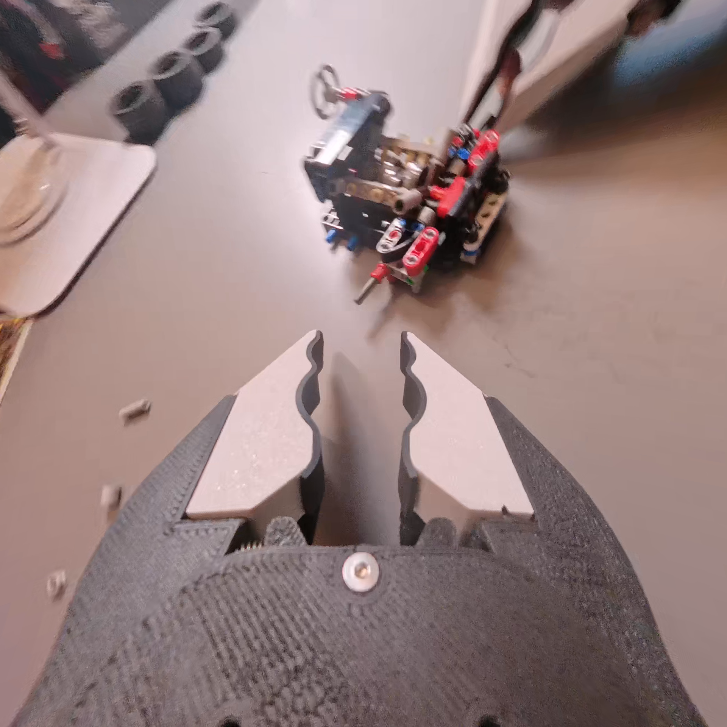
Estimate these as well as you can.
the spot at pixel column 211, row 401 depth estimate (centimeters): 17.2
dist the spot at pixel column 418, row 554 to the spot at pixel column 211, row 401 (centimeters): 15.4
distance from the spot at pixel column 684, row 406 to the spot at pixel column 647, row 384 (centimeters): 1.4
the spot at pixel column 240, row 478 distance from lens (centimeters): 6.9
